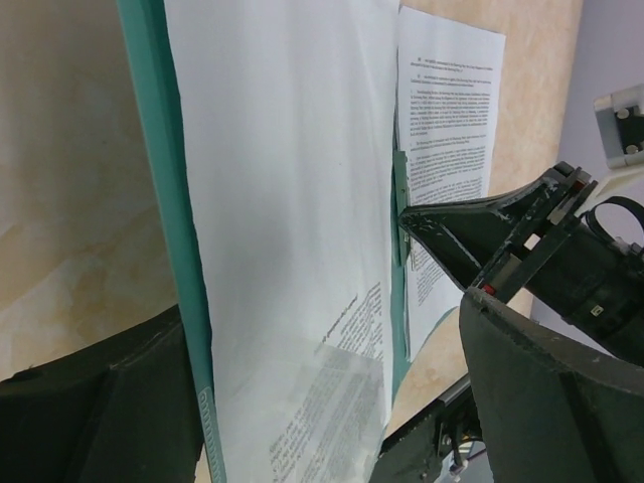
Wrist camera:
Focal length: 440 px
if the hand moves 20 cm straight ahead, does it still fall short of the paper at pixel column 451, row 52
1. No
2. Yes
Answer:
2
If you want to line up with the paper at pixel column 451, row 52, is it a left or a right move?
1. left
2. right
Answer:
2
